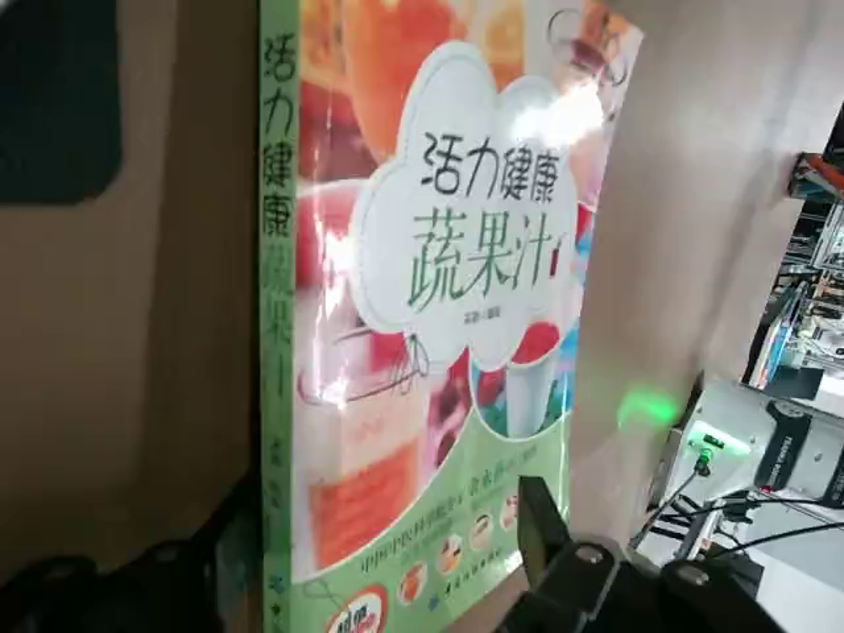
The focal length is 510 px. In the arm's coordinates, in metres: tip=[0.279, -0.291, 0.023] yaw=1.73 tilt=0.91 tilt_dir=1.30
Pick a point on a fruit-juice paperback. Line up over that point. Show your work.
Fruit-juice paperback: at (438, 131)
Spot straight below the gripper: (385, 482)
Gap right in the picture ≈ 0.036 m
Gap up in the picture ≈ 0.100 m
Picture right, in the arm's axes = (cos(yaw), sin(yaw)) = (cos(1.73), sin(1.73)) = (-0.159, 0.987)
Picture up, in the arm's axes = (-sin(yaw), cos(yaw)) = (-0.987, -0.159)
Move = gap right × picture right + gap up × picture up = 0.036 × (-0.159, 0.987) + 0.100 × (-0.987, -0.159) = (-0.104, 0.020) m
Goal = tip + move = (0.279, -0.291) + (-0.104, 0.020) = (0.175, -0.271) m
Length of the move = √((-0.104)² + 0.020²) = 0.106 m
Lined up already (within 0.02 m)? 0.106 ≥ 0.02, so no
